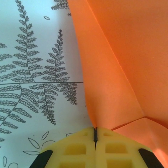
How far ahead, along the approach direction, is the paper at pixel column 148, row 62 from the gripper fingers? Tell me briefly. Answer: 25 mm along the approach axis.
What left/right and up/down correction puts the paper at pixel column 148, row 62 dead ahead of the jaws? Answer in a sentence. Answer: Shift it 37 mm right and 43 mm up.
